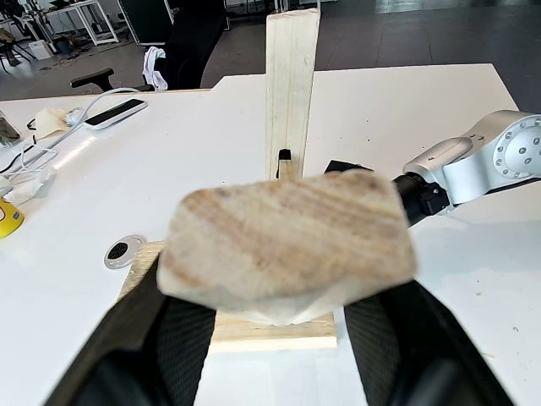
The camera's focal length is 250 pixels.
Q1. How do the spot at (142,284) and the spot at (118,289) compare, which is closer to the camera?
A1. The spot at (142,284).

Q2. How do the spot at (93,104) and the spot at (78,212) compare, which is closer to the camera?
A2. The spot at (78,212).

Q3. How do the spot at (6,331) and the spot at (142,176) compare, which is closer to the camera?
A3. The spot at (6,331).

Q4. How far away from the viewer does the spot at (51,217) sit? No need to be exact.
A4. Around 446mm.

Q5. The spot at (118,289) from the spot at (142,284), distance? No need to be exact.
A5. Around 315mm.

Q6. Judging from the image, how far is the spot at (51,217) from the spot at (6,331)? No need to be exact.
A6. Around 205mm.

